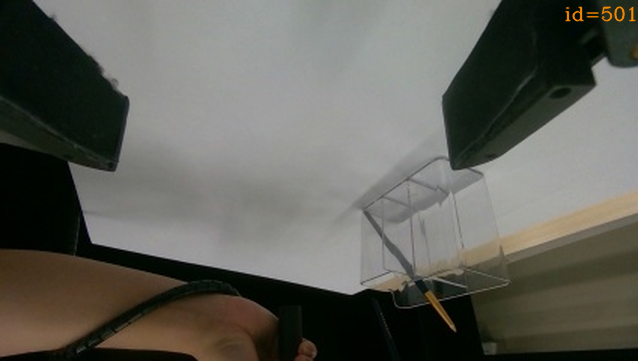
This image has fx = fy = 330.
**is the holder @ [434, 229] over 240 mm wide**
No.

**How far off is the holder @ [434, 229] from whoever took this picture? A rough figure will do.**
Roughly 264 mm.

